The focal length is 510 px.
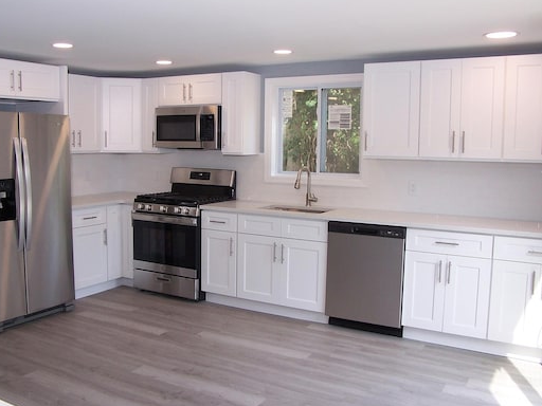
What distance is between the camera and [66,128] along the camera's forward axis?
4.41 metres

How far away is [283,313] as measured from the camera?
462 cm

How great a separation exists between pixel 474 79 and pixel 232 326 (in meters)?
2.76

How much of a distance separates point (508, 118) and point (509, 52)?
66 centimetres

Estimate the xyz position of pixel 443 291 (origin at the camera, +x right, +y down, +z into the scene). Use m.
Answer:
(1.29, 0.66, 3.91)

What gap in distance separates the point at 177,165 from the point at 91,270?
150cm

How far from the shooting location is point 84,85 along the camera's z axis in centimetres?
519

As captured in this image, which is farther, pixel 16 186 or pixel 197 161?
pixel 197 161

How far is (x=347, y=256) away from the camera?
13.7 feet

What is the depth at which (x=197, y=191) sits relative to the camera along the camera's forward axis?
5.56 metres

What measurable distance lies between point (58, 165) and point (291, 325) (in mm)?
2415

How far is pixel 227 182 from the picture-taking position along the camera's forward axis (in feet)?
17.7

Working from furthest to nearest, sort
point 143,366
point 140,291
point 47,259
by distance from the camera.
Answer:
1. point 140,291
2. point 47,259
3. point 143,366

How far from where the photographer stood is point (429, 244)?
3.92m

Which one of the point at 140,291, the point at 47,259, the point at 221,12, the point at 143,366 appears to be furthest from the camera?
the point at 140,291

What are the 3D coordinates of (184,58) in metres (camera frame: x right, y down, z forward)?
(-0.78, -1.31, 4.64)

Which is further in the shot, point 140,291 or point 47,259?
point 140,291

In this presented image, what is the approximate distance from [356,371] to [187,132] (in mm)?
2868

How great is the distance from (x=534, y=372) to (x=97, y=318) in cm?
341

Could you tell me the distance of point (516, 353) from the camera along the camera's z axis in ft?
12.4

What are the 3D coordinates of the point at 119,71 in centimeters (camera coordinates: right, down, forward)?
(-163, -142, 548)

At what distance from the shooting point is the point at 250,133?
507 cm
